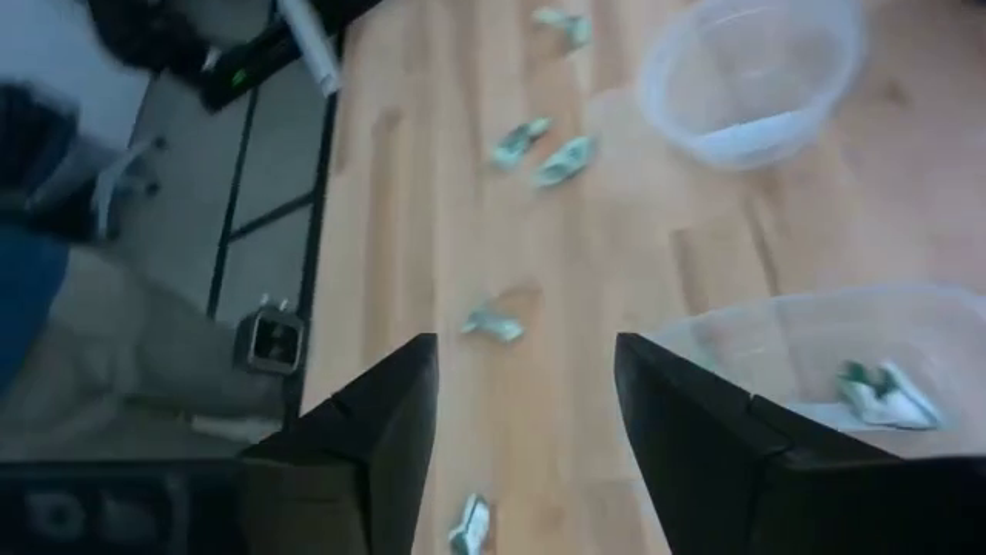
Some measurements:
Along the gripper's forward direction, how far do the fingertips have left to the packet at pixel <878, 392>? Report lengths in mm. 84 millimeters.
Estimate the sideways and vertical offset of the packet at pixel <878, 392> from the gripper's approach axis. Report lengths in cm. Right: 15.3 centimeters and down: 6.3 centimeters.
